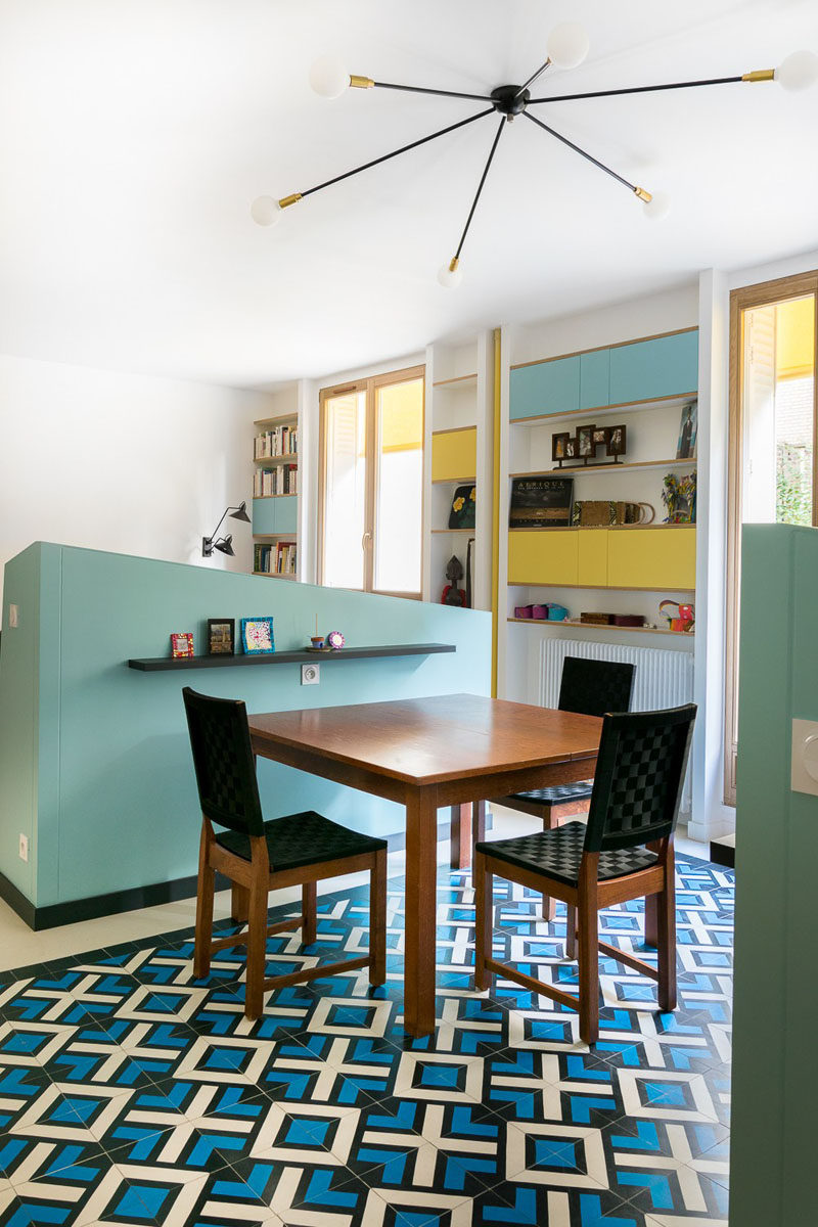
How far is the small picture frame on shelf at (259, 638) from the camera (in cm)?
386.5
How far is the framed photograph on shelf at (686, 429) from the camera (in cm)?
481.6
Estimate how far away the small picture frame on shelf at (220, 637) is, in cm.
375.6
